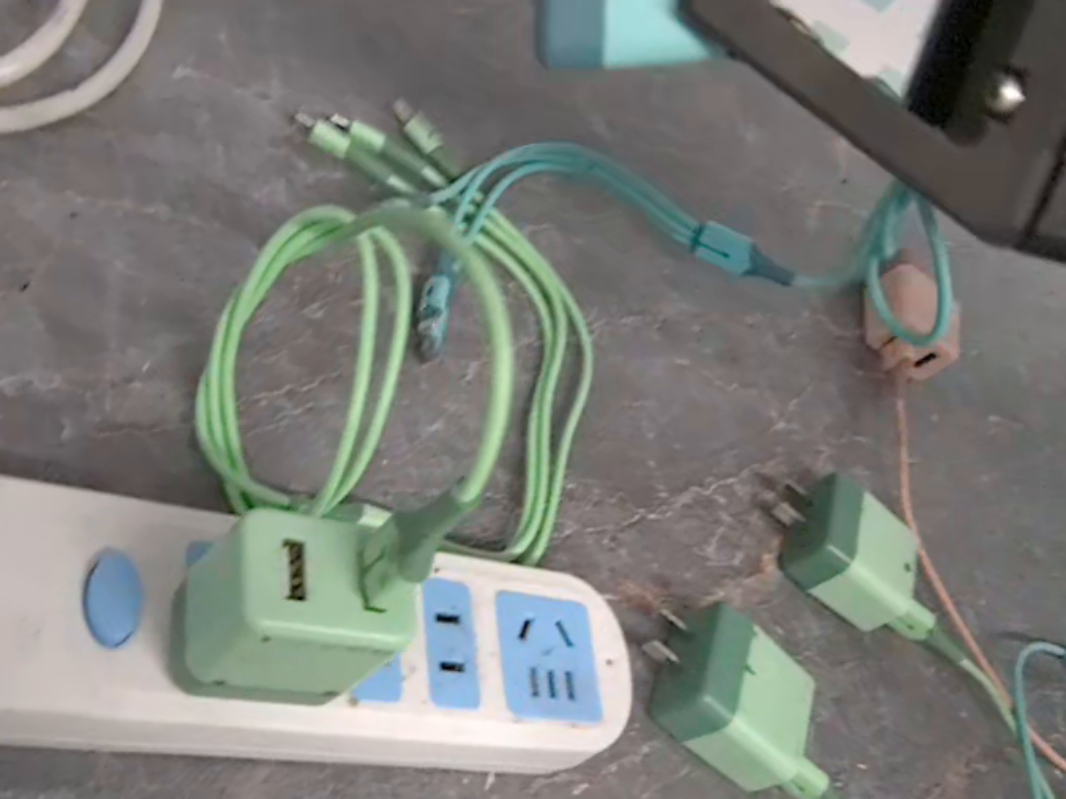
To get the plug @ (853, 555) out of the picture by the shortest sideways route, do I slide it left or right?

Right

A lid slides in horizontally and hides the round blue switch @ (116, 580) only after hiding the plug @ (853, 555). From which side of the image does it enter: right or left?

Right

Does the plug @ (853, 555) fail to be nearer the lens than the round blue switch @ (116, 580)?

Yes

